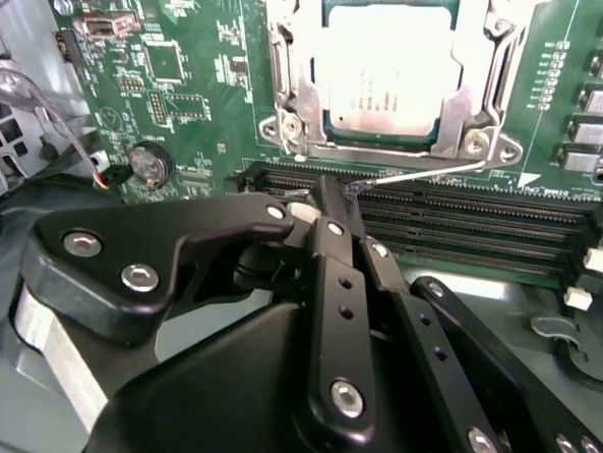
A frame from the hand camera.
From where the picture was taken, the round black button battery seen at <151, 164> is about 7.8 in away.
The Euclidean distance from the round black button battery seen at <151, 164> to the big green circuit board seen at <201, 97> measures 1.9 in.
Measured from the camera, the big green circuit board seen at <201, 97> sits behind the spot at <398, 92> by 1.4 in.
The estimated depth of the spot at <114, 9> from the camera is 6.3 in.
